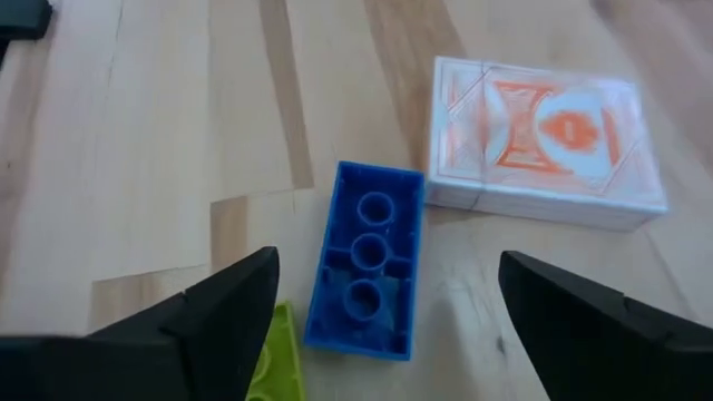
1. Within 5cm, is the end effector aimed at the red-backed card deck at (543, 138)? Reply YES or NO.
NO.
2. Approach-axis distance from fingertips to the red-backed card deck at (543, 138), please. No need to be exact.
5cm.
3. Is the blue brick at (367, 264) less than 3.8cm from the gripper's fingertips? Reply YES or NO.
YES.
